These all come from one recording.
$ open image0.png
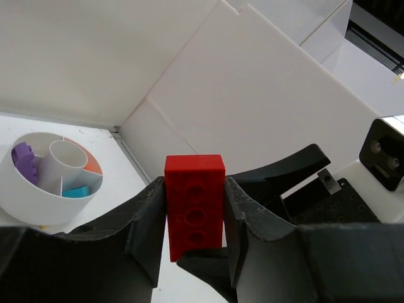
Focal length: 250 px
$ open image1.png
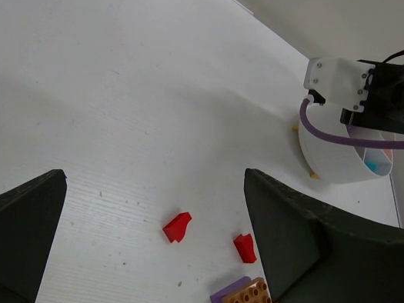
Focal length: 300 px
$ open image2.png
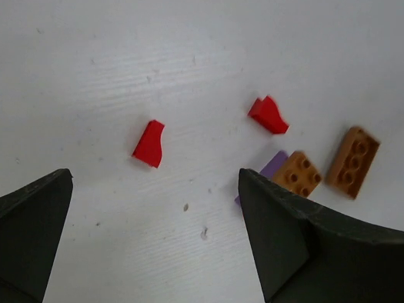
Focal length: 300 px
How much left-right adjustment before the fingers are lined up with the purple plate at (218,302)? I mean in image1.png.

Right 66 mm

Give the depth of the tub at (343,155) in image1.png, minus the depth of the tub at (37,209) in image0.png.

86 mm

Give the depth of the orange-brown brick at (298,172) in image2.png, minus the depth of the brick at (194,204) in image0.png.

106 mm

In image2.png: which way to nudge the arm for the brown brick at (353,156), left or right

Right

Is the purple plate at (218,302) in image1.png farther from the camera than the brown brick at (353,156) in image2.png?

Yep

